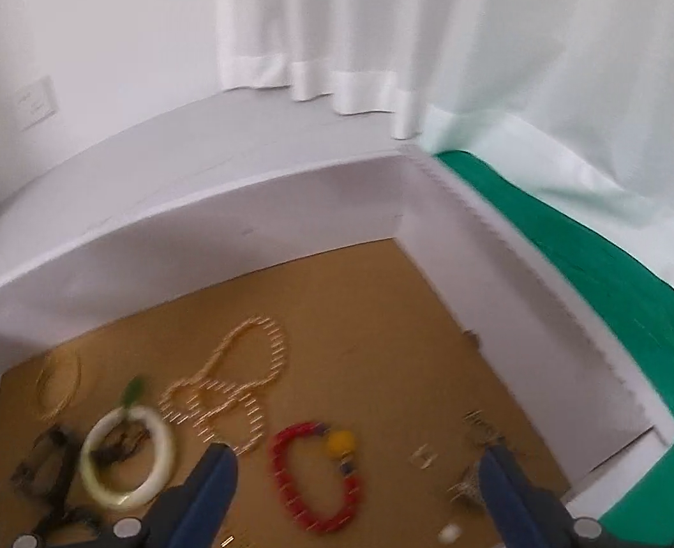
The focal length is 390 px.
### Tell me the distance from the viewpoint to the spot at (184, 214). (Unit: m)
I'd say 0.307 meters.

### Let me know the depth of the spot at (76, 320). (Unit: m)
Depth: 0.321 meters.

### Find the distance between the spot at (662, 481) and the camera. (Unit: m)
Approximately 0.205 meters.

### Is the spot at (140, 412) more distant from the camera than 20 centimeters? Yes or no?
Yes.

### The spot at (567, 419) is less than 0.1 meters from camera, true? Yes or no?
No.

